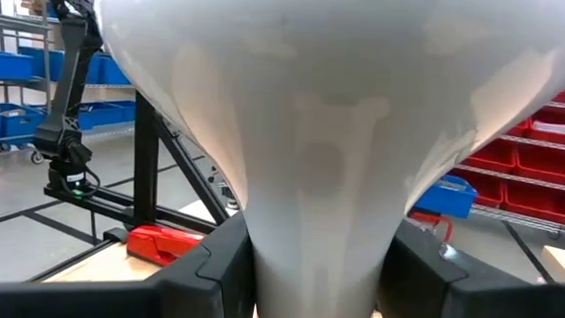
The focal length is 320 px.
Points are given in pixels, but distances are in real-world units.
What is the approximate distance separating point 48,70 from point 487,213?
4021mm

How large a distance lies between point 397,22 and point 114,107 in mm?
3939

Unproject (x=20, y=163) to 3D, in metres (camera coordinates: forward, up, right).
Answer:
(2.879, -0.041, -2.391)

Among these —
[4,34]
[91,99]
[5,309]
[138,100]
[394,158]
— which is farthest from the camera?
[91,99]

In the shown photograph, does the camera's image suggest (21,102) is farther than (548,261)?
Yes

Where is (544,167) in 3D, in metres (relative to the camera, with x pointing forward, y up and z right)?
(2.562, -0.069, 2.137)

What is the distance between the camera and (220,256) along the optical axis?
2.67 inches

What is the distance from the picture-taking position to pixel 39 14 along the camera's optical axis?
2.845 meters

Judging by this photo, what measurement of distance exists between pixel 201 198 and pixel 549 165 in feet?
10.020

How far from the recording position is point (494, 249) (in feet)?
7.926

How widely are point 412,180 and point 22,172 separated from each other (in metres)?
3.468

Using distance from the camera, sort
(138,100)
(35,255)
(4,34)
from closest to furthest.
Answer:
(138,100) < (35,255) < (4,34)

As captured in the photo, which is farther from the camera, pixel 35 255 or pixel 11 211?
pixel 11 211

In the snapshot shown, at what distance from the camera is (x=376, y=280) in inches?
3.23

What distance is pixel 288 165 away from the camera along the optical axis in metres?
0.060

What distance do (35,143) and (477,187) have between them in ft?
10.017

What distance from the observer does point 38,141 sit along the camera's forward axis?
2.114 feet

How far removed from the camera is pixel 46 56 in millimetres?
2776

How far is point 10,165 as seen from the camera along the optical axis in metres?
2.802

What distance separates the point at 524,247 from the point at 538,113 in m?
1.071

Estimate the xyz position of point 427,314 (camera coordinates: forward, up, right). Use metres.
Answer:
(0.066, -0.033, 0.031)

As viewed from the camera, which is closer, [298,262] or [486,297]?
[486,297]

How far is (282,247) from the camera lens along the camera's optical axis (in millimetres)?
72
